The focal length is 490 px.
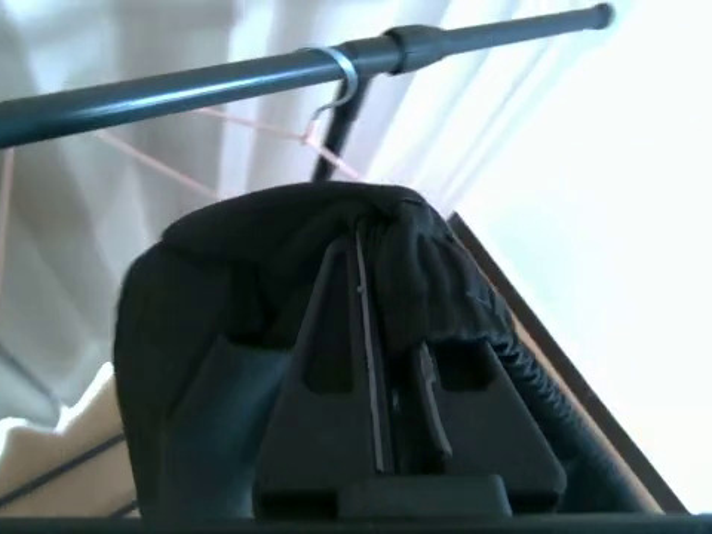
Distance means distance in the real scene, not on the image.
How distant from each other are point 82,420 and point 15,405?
19.8 cm

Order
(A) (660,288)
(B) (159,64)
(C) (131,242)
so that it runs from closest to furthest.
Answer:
(B) (159,64)
(C) (131,242)
(A) (660,288)

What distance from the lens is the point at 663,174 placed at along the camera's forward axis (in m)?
1.194

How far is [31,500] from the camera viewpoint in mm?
1113

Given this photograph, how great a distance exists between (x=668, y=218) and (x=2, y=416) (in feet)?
5.384

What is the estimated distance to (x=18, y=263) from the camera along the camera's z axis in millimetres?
714

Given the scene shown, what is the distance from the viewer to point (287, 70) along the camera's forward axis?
29.4cm

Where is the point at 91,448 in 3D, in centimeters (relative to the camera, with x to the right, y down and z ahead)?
(-66.5, 45.7, 120.2)

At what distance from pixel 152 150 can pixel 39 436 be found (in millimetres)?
898

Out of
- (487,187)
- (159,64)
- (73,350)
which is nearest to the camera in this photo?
(159,64)

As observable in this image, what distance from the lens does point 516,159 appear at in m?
1.506

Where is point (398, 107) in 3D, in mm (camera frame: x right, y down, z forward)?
(79, -301, 925)

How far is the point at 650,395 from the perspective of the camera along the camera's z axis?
1473mm

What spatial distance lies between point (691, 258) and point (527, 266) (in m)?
0.495

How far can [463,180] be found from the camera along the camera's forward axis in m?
1.557

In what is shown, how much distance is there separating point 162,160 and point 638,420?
61.43 inches

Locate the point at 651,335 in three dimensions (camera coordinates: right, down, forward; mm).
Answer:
(831, 194, 1391)

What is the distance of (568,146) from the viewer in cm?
135.7

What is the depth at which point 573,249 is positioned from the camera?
1.480 m

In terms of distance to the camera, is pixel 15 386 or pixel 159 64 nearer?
pixel 159 64

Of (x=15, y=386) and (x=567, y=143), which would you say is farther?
(x=567, y=143)

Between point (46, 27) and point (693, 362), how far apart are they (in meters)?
1.559

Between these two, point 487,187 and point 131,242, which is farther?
point 487,187
